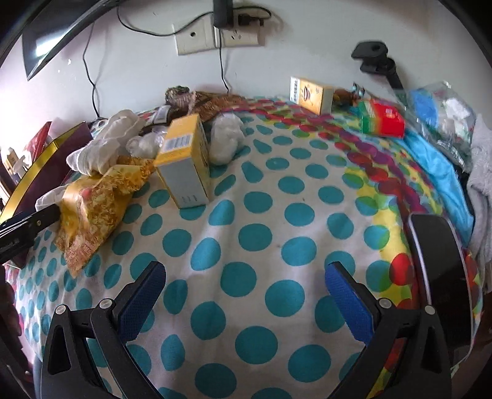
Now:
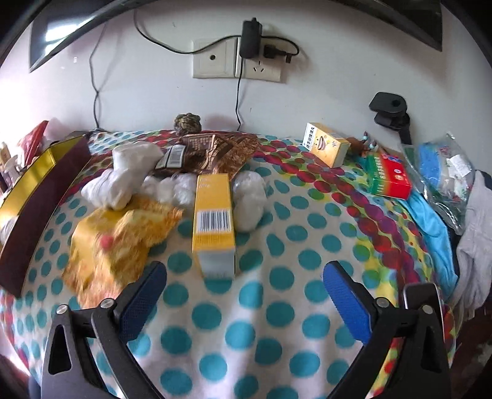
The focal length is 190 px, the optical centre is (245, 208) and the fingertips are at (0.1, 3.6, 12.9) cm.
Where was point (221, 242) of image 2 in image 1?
[180, 154]
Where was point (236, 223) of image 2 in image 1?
[211, 156]
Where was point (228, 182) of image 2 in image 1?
[200, 120]
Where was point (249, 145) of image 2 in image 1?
[230, 99]
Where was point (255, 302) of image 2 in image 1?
[224, 218]
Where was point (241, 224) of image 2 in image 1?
[215, 156]
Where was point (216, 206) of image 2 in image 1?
[182, 133]
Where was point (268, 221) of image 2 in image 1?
[245, 152]
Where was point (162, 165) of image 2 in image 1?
[149, 123]
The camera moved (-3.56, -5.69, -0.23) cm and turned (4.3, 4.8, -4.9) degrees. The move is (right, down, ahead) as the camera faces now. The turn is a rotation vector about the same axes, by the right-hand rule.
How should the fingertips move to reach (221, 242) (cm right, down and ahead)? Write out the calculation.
Match in image 1: (180, 154)
Lens distortion: small
Corrected for the turn = (180, 154) rotated by (-4.3, -4.8, 4.9) degrees = (168, 162)
Disparity in y = 162 - 242 = -80 px
Pixels from centre = 162 - 208 = -46 px
Depth = (focal length × move down - pixels from centre × move ahead) / disparity = (190 × (-5.69) - (-46) × (-0.23)) / (-80) = (-1081.1 - 10.58) / (-80) = -1091.68 / (-80) = 13.6 cm
Right of the camera = (x - centre x) × depth / focal length = (221 - 245) × 13.6 / 190 = -1.7 cm
Down from the camera = (y - centre y) × depth / focal length = (242 - 208) × 13.6 / 190 = 2.4 cm
From the fingertips = (right, down, depth) - fingertips = (-1.7, 2.4, 13.6) - (0.1, 3.6, 12.9) = (-1.8, -1.2, 0.7) cm
Between the fingers? maybe
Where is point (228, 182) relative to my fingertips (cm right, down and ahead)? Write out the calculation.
Match in image 1: (200, 120)
Lens distortion: too large to triangulate
Depth by eye ≈ 17.3 cm
Right of the camera = (x - centre x) × depth / focal length = (228 - 245) × 17.3 / 190 = -1.5 cm
Down from the camera = (y - centre y) × depth / focal length = (182 - 208) × 17.3 / 190 = -2.4 cm
From the fingertips = (right, down, depth) - fingertips = (-1.5, -2.4, 17.3) - (0.1, 3.6, 12.9) = (-1.6, -6.0, 4.4) cm
Between the fingers? no
